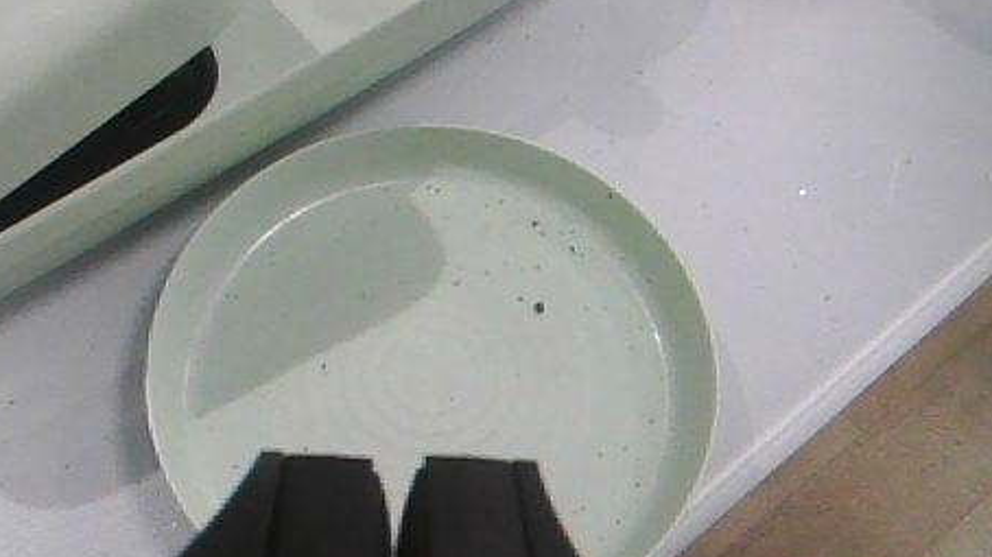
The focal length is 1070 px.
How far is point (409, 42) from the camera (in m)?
0.389
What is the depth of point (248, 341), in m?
0.366
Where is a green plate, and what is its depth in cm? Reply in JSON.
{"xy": [409, 293], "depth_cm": 37.6}
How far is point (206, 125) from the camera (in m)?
0.347
